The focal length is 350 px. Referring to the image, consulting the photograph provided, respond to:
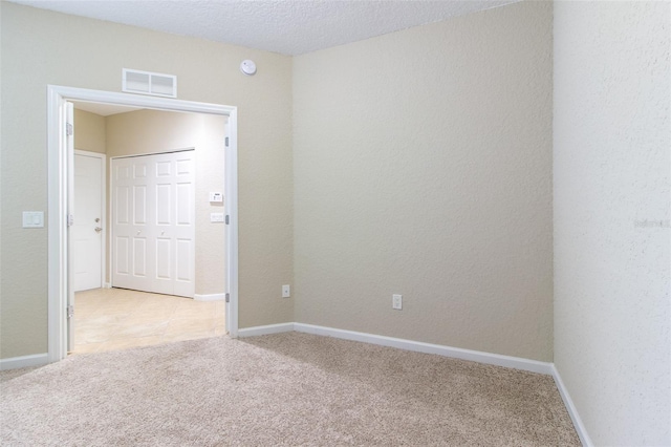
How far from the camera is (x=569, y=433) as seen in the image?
173 cm

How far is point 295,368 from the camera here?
251 centimetres

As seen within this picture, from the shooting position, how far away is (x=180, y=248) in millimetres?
4902

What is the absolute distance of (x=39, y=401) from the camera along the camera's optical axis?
208 cm

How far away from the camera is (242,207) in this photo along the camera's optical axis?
3.18 meters

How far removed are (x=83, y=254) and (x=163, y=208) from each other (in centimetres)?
150

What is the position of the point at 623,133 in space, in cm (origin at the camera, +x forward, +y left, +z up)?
(123, -100, 31)

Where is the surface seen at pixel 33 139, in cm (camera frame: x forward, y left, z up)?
(257, 221, 62)

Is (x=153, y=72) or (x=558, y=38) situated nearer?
(x=558, y=38)

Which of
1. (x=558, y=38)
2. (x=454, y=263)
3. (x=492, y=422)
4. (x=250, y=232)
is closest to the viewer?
(x=492, y=422)

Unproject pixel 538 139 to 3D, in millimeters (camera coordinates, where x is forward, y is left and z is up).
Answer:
(2406, -1385, 576)

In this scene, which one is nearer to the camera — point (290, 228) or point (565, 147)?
point (565, 147)

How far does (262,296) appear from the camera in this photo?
3.28 meters

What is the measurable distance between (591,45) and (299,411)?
228 cm

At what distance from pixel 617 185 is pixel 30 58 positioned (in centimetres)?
362

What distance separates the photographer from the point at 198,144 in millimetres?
4766

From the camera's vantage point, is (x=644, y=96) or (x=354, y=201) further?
(x=354, y=201)

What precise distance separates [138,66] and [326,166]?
1718mm

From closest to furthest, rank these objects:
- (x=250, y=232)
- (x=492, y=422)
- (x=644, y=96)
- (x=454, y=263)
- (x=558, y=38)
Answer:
(x=644, y=96)
(x=492, y=422)
(x=558, y=38)
(x=454, y=263)
(x=250, y=232)

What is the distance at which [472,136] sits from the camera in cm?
263

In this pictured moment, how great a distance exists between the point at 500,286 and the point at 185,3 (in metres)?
3.04

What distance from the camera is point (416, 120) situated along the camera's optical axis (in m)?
2.84

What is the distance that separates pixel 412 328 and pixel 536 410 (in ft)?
3.50
